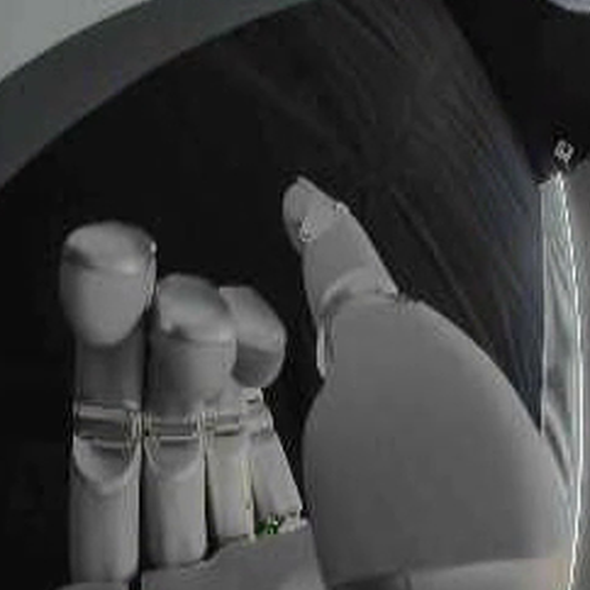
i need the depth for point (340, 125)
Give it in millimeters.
about 968 millimeters

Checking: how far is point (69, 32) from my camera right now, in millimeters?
about 176 millimeters

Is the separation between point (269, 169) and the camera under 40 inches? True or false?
true

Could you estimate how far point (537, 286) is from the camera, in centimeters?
about 172.7 centimeters

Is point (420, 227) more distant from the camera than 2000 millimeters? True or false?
false

